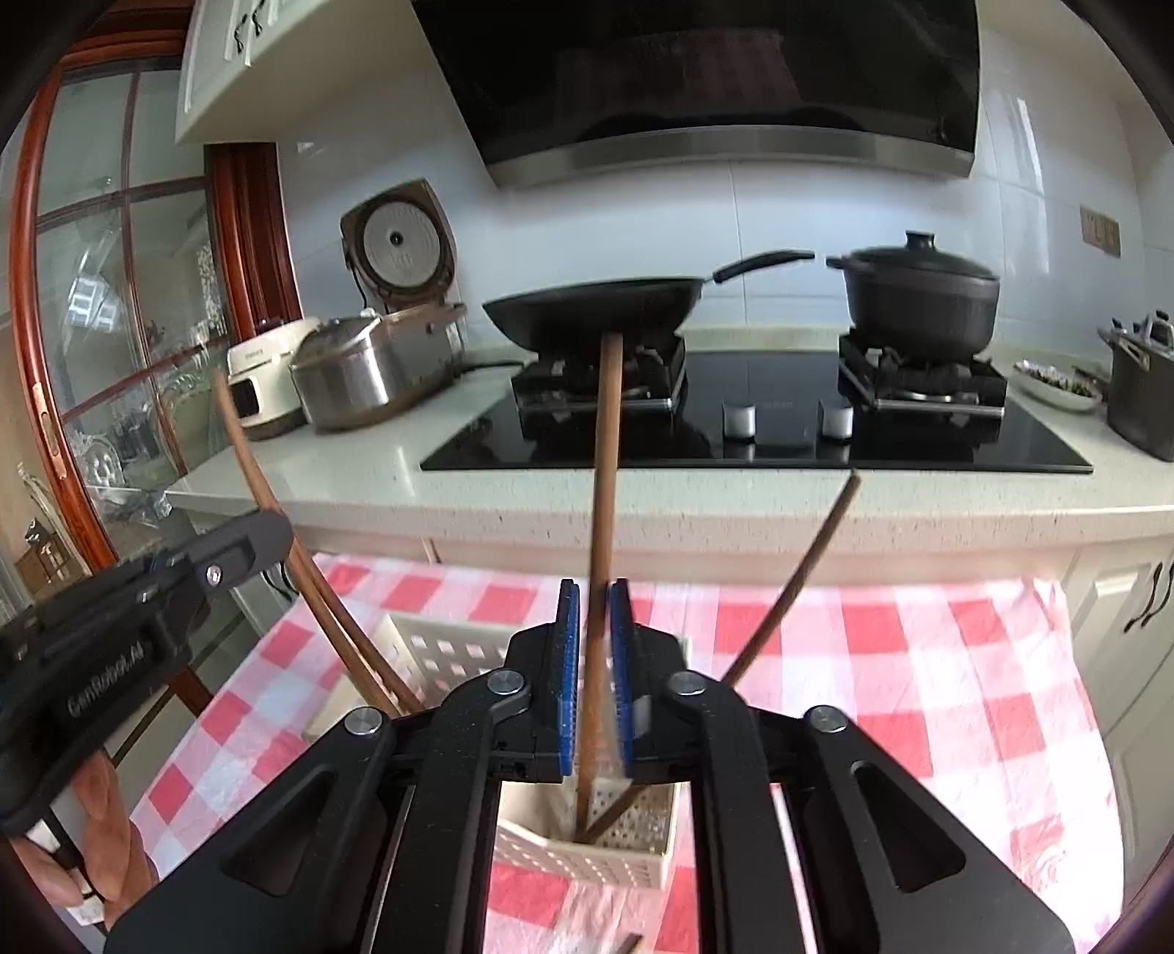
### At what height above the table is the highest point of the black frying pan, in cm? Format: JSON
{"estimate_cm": 24}

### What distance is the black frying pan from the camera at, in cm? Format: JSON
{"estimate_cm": 52}

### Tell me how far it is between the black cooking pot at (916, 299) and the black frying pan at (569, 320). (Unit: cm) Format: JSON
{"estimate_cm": 42}

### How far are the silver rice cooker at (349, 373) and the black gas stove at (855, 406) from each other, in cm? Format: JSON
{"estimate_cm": 74}

